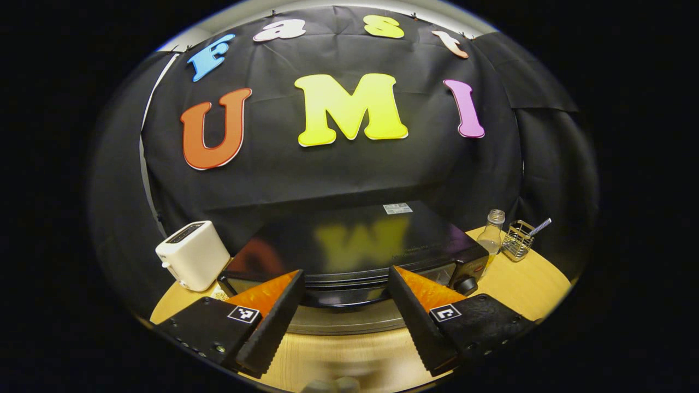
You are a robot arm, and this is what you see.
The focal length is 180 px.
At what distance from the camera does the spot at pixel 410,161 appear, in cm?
49.7cm
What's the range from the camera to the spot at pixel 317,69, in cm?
39.7cm
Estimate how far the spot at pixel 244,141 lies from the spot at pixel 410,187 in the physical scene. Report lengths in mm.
532mm
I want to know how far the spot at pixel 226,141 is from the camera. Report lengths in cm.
41.0cm
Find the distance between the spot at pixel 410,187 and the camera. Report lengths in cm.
51.5cm
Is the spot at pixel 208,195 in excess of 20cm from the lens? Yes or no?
yes
